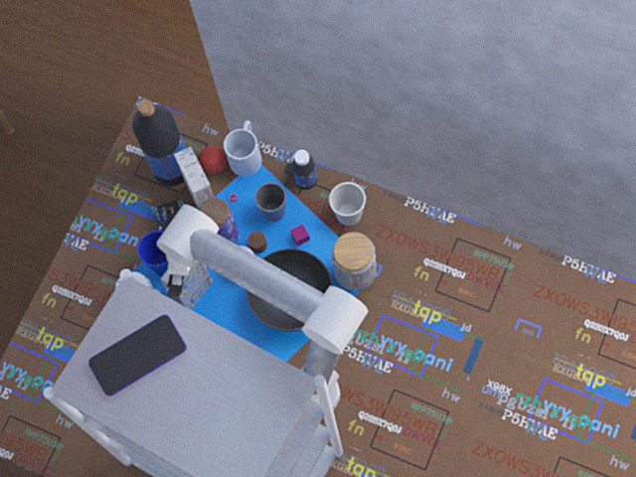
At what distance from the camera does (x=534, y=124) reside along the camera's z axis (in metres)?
2.833

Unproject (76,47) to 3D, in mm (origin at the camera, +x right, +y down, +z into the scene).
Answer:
(-747, -591, 3875)

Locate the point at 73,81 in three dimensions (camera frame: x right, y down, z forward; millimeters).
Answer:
(-748, -478, 3833)

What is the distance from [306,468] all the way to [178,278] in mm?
435

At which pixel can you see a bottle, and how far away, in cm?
[159, 141], 257.9 cm

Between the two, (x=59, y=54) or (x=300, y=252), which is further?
(x=59, y=54)

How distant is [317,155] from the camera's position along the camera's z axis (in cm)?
355.6

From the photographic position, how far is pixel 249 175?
2.787 metres

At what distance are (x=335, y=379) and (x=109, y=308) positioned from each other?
606mm

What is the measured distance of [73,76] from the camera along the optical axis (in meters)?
3.840

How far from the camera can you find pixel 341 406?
8.518ft

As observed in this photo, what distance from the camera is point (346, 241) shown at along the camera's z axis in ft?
8.445

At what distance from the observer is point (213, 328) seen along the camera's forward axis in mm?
2034

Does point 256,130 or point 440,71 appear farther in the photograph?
point 256,130

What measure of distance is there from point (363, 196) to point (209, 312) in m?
0.412

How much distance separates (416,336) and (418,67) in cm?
61.5

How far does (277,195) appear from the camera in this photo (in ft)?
8.934

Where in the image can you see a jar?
(354,261)
